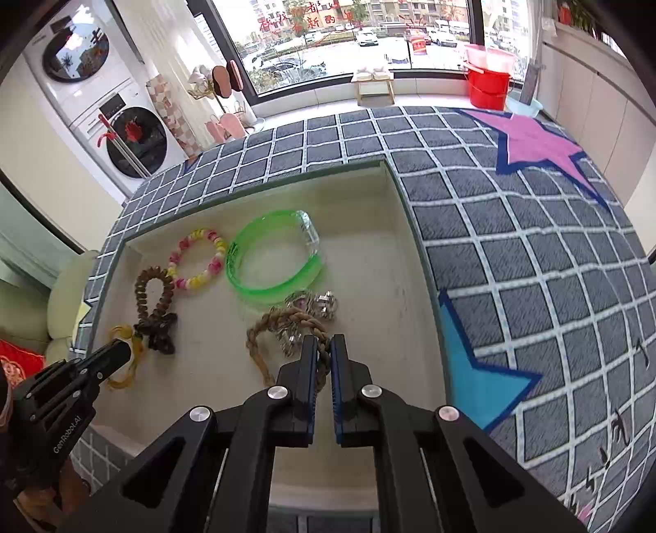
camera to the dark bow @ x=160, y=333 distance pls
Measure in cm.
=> approx. 15.9 cm
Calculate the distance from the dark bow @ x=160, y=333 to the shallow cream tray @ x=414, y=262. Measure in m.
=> approx. 0.183 m
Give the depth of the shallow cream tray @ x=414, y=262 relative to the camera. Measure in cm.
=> approx. 13.7 cm
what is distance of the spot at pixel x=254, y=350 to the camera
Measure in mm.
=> approx. 146 mm
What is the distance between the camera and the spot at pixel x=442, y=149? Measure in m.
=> approx. 0.207 m
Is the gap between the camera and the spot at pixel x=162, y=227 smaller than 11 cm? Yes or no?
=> no
